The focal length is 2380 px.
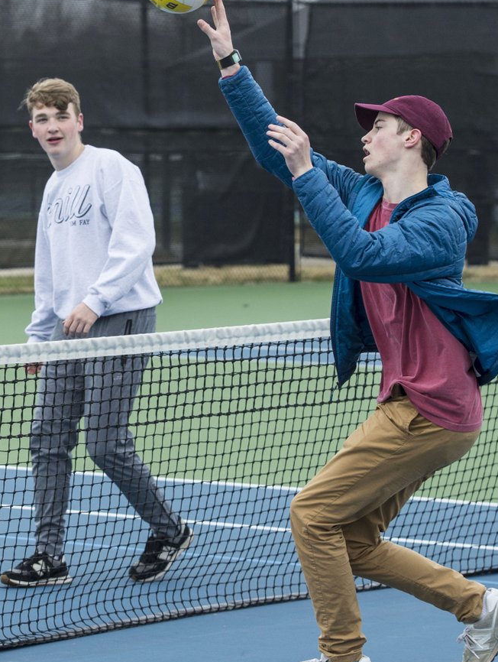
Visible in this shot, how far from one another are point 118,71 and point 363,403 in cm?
1069

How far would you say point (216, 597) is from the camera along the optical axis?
8900mm

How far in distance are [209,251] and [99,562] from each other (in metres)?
17.3

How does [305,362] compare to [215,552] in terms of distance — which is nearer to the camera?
[215,552]

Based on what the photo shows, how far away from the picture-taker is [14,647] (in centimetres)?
785

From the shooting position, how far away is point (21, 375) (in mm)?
16609

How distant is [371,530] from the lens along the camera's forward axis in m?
7.13

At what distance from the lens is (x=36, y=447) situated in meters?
9.15

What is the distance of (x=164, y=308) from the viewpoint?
2392 centimetres

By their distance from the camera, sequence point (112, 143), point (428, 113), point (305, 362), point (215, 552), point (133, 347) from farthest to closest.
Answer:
point (112, 143)
point (305, 362)
point (215, 552)
point (133, 347)
point (428, 113)

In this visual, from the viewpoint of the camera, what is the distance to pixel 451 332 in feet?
22.4

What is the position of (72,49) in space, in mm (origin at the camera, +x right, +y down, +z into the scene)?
(-1883, -2998, 25384)

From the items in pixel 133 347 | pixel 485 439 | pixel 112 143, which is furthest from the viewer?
pixel 112 143

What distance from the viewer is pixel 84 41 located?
25.5 metres

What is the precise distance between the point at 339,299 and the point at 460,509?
4165mm

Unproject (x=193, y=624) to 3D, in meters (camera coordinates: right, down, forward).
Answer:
(-0.19, 1.03, 8.36)

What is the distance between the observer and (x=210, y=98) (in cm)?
2620

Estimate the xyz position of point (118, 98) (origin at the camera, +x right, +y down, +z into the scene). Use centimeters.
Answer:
(-141, -250, 2560)

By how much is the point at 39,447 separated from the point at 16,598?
634 millimetres

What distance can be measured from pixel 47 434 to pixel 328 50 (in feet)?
61.2

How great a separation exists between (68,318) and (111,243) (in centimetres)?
36

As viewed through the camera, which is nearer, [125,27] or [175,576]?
[175,576]

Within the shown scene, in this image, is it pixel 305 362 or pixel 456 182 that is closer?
pixel 305 362
